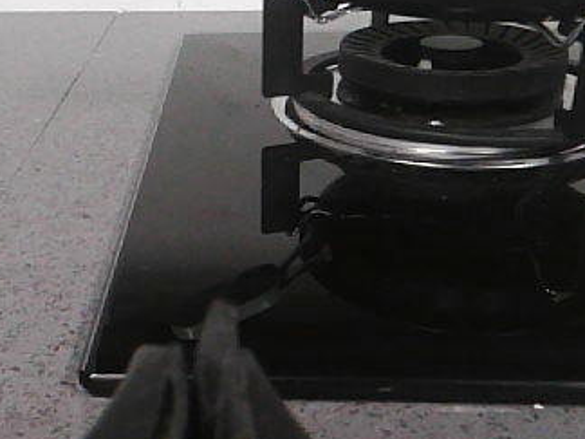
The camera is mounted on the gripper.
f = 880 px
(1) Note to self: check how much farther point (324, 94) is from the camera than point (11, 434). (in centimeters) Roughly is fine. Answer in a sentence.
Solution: Compared with point (11, 434), point (324, 94) is farther from the lens by 20 centimetres.
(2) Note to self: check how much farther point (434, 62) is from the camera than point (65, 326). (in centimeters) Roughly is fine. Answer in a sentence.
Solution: Compared with point (65, 326), point (434, 62) is farther from the lens by 13 centimetres.
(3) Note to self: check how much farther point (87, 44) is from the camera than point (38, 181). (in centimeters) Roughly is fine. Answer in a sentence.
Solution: Compared with point (38, 181), point (87, 44) is farther from the lens by 23 centimetres.
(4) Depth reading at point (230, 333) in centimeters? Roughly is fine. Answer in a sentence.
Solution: The camera sees point (230, 333) at a depth of 13 centimetres.
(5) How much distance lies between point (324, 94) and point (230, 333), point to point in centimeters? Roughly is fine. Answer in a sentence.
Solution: The estimated distance from point (230, 333) to point (324, 94) is 32 centimetres.
